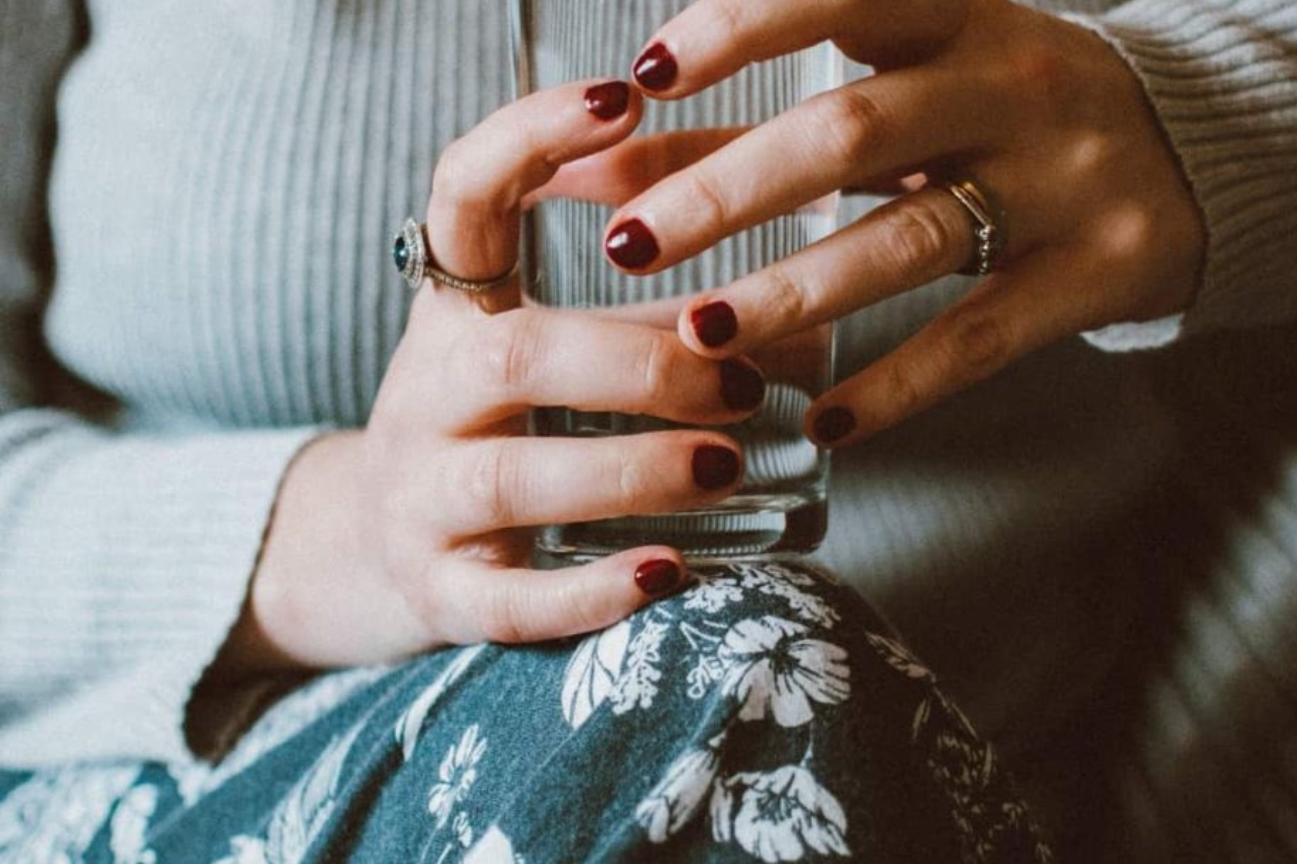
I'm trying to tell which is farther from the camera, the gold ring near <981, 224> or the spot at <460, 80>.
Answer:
The spot at <460, 80> is deeper.
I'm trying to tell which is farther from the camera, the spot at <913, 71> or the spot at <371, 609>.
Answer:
The spot at <371, 609> is deeper.
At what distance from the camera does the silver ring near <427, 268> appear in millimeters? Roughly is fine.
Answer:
It's about 401 millimetres away.
